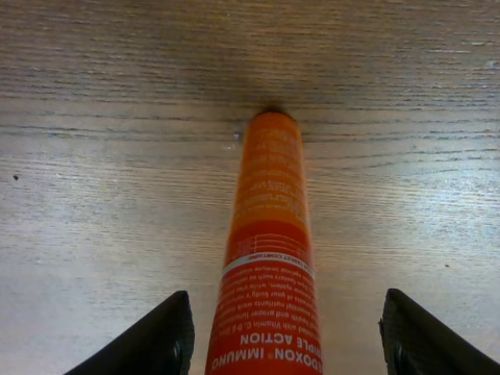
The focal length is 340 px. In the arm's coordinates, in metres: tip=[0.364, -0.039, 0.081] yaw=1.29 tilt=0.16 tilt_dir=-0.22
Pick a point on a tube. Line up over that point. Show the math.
Tube: at (269, 229)
Spot straight below the gripper: (287, 148)
Gap right in the image ≈ -0.004 m
Gap up in the image ≈ 0.019 m, after correcting for the viewing angle (in raw pixels, the point is below the landing spot)
Image right, in the arm's axes = (cos(yaw), sin(yaw)) = (cos(1.29), sin(1.29)) = (0.277, 0.961)
Image up, in the arm's axes = (-sin(yaw), cos(yaw)) = (-0.961, 0.277)
Move = gap right × image right + gap up × image up = -0.004 × (0.277, 0.961) + 0.019 × (-0.961, 0.277) = (-0.019, 0.001) m
Goal = tip + move = (0.364, -0.039) + (-0.019, 0.001) = (0.345, -0.038) m
Length of the move = √((-0.019)² + 0.001²) = 0.019 m
Lined up to begin with (within 0.02 m)? 0.019 < 0.02, so yes
